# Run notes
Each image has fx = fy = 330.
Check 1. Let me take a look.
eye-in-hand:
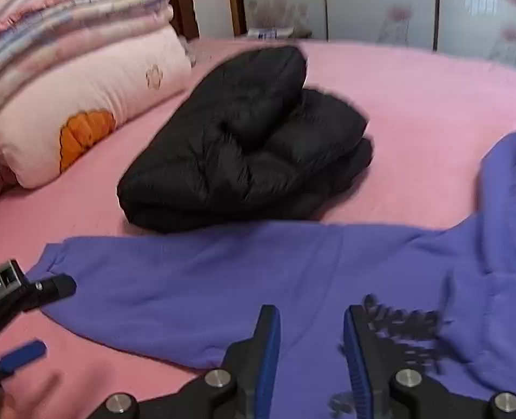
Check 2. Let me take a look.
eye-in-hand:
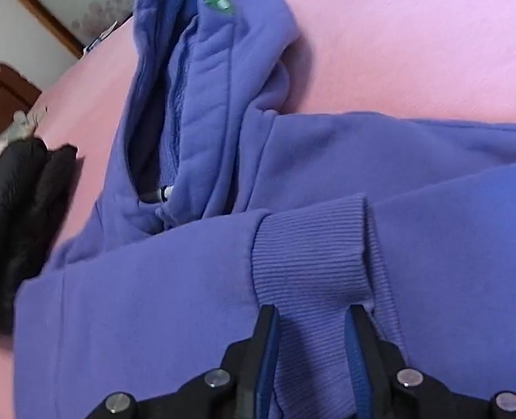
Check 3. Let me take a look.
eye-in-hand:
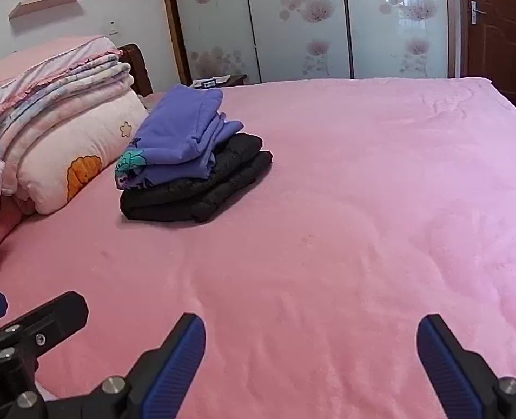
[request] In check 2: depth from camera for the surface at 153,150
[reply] Roughly 27.0 cm
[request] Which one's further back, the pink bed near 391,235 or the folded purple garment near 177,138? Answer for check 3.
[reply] The folded purple garment
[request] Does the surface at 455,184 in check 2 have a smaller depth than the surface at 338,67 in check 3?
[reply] Yes
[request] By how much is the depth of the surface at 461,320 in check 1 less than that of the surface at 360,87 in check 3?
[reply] 113.4 cm
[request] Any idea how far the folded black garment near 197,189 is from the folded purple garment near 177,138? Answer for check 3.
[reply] Roughly 12.1 cm
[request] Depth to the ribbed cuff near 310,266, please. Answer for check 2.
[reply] Roughly 12.8 cm
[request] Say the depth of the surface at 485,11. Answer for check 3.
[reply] Roughly 188.3 cm
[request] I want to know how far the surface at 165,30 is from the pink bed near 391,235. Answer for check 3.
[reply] Roughly 250.0 cm
